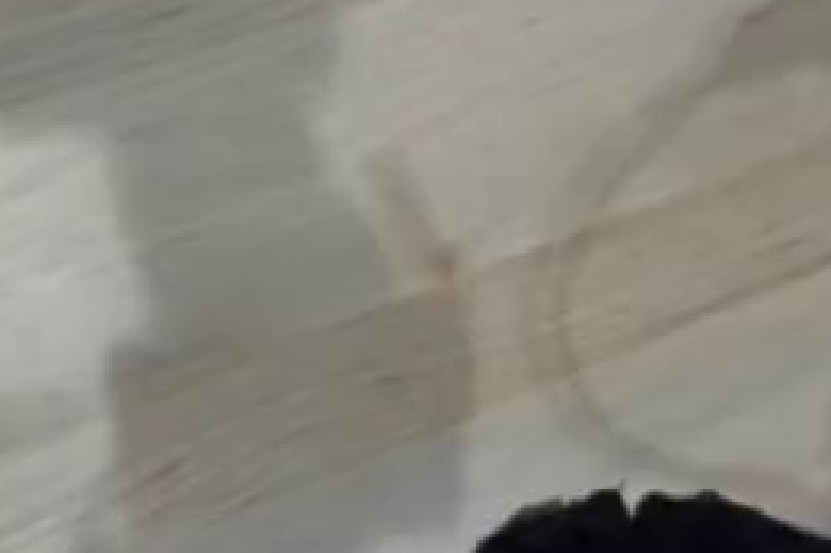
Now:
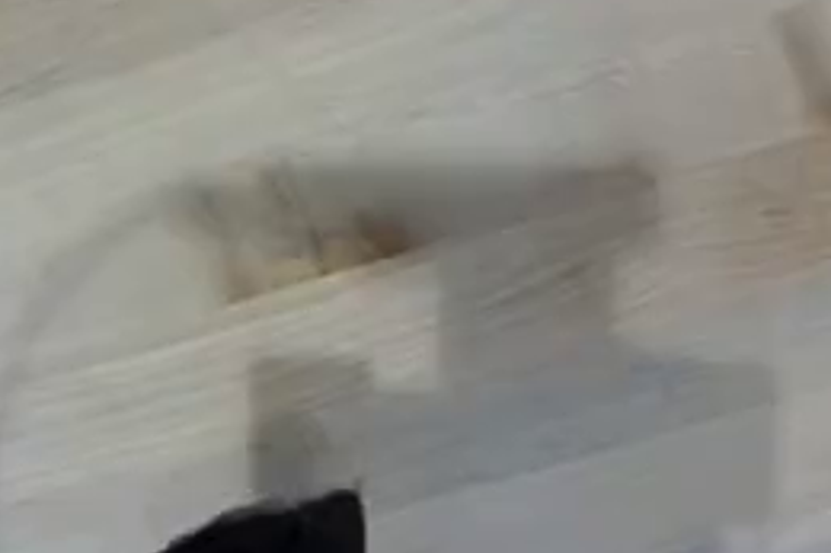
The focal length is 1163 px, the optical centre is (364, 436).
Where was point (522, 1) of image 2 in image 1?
[64, 156]
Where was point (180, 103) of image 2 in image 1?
out of view
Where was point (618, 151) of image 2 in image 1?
[201, 328]
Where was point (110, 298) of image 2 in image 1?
out of view
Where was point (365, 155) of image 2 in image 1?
out of view
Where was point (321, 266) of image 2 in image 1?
out of view
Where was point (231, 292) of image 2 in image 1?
out of view
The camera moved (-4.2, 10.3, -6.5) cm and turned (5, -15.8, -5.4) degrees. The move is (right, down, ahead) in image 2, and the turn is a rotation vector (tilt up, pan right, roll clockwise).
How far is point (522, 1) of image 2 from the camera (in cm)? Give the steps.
In image 1: (64, 156)
Lens distortion: small
Without the rotation = (64, 156) rotated by (-5, 15.8, 5.4) degrees = (415, 257)
Parallax in y = 257 − 1 = 256 px
Pixels from centre = 257 − 436 = -179 px
Depth = (focal length × move down − pixels from centre × move ahead) / parallax = (1163 × 10.3 − (-179) × (-6.5)) / 256 = (11978.9 − 1163.5) / 256 = 10815.4 / 256 = 42.2 cm
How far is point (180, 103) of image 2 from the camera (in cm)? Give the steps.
In image 1: out of view, so can't triangulate
Depth by eye ≈ 42.4 cm
